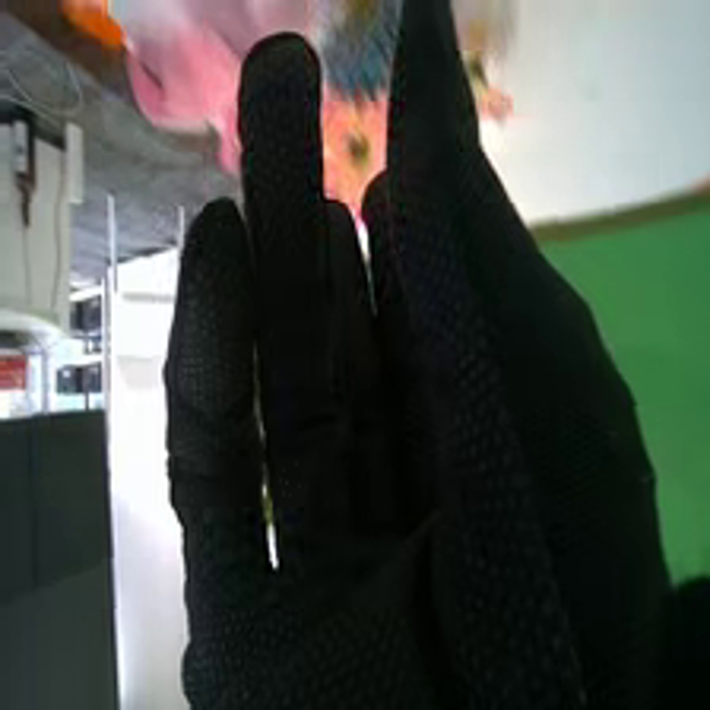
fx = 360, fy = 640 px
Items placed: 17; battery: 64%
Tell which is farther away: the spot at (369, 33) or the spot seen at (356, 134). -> the spot seen at (356, 134)
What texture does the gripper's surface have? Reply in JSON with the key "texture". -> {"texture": "small raised dots"}
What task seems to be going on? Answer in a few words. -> Possibly handling colourful flower-like items
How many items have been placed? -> 17 items have been placed.
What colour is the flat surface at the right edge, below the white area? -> The surface is green.
